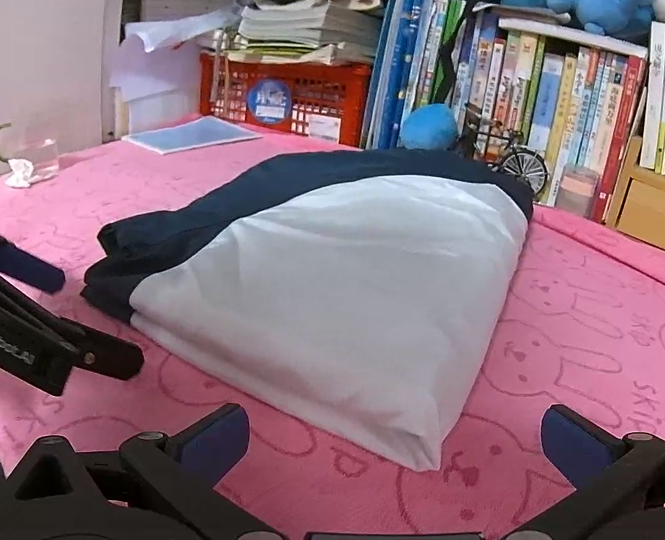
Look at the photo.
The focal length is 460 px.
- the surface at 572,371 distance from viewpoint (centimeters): 24.9
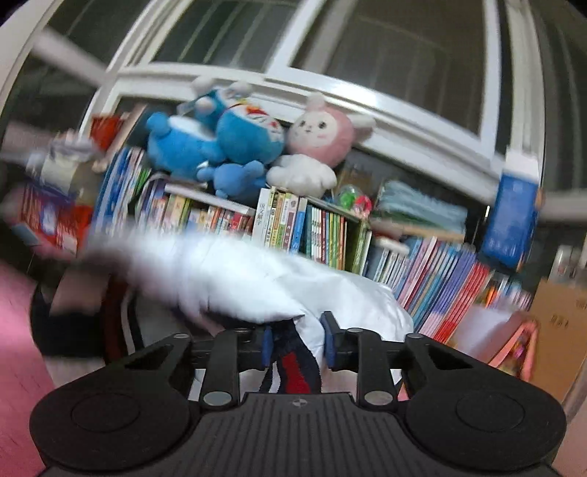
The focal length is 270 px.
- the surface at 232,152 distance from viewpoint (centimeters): 52.3
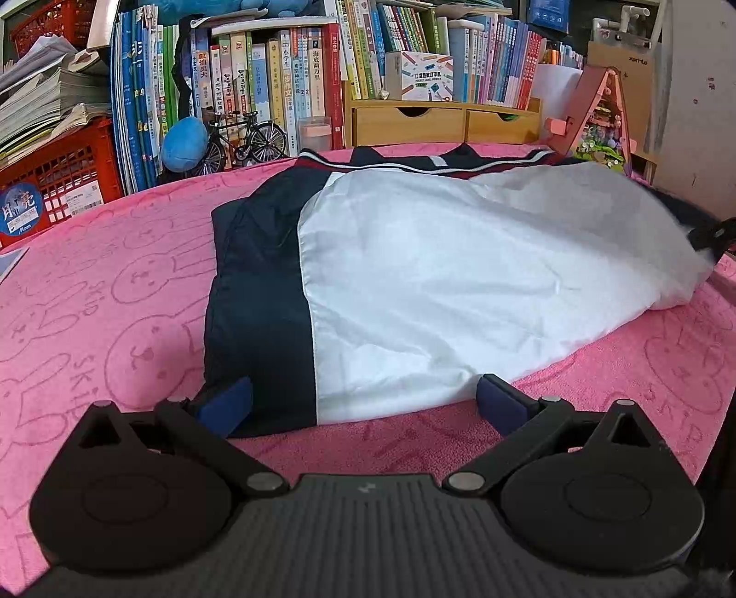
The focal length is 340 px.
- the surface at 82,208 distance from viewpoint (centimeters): 34.2
